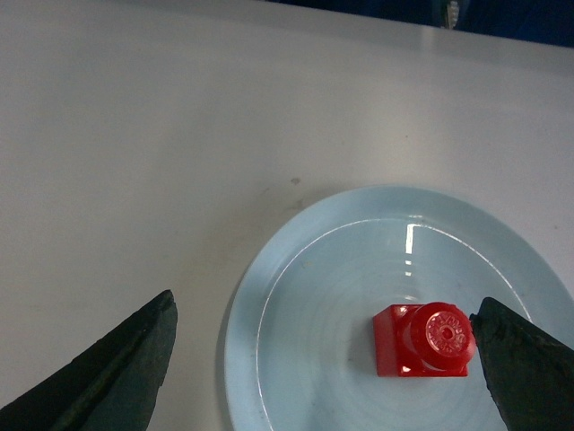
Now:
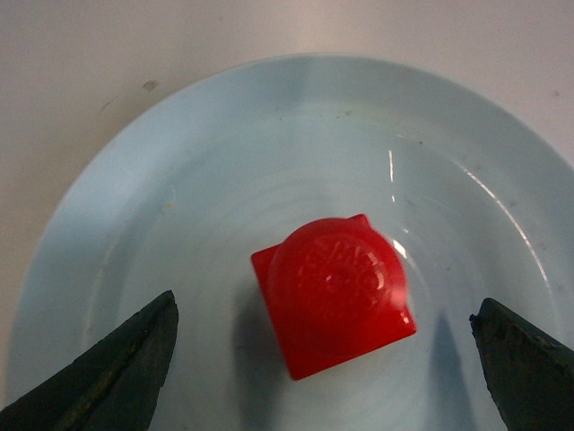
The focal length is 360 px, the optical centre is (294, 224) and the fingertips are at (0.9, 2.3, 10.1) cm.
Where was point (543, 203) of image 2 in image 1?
[542, 298]
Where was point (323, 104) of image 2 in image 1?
[408, 214]
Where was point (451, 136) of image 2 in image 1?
[488, 246]
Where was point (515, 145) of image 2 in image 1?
[527, 260]
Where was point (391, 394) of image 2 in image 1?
[441, 402]
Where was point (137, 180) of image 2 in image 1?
[293, 246]
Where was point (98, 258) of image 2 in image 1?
[266, 291]
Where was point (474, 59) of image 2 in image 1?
[505, 195]
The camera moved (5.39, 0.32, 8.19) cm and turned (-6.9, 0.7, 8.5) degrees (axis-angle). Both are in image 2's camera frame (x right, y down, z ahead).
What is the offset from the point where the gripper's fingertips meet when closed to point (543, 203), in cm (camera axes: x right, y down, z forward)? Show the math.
Same point in image 1: (542, 298)
Lens distortion: small, but the point shifts too little to triangulate reliably
Depth by eye ≈ 12.5 cm
Right of the camera = (x - centre x) × depth / focal length = (543 - 294) × 12.5 / 360 = 8.6 cm
Down from the camera = (y - centre y) × depth / focal length = (203 - 224) × 12.5 / 360 = -0.7 cm
Offset = (right, down, depth) - fingertips = (8.6, -0.7, 12.5) - (0.9, 2.3, 10.1) = (7.7, -3.0, 2.4) cm
Would closing now pinch that exact spot? no
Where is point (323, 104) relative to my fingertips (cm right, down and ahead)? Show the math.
Same point in image 1: (408, 214)
Lens distortion: small
With the camera's turn undone = (408, 214) rotated by (6.9, -0.7, -8.5) degrees = (399, 154)
Disparity in x = 399 - 323 = 76 px
Pixels from centre = 399 - 294 = 105 px
Depth = (focal length × move right - pixels from centre × move ahead) / disparity = (360 × 5.39 - 105 × 8.19) / 76 = (1940.4 - 859.95) / 76 = 1080.45 / 76 = 14.2 cm
Right of the camera = (x - centre x) × depth / focal length = (323 - 294) × 14.2 / 360 = 1.1 cm
Down from the camera = (y - centre y) × depth / focal length = (104 - 224) × 14.2 / 360 = -4.7 cm
Offset = (right, down, depth) - fingertips = (1.1, -4.7, 14.2) - (0.9, 2.3, 10.1) = (0.2, -7.0, 4.1) cm
Would closing now pinch that exact spot? no
